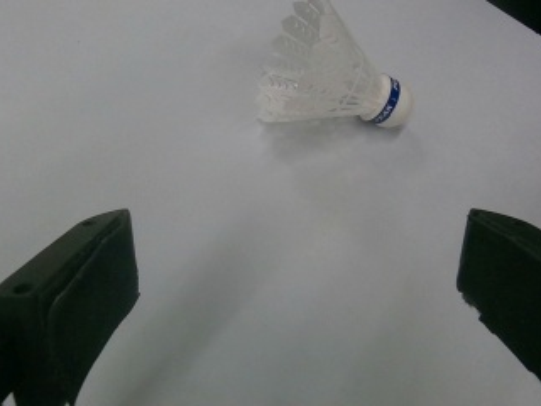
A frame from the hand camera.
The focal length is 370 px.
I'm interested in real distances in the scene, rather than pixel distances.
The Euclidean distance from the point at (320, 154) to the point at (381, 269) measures 7 cm.
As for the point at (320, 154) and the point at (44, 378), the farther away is the point at (320, 154).
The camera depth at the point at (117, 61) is 20 cm.
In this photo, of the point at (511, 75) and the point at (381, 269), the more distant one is the point at (511, 75).
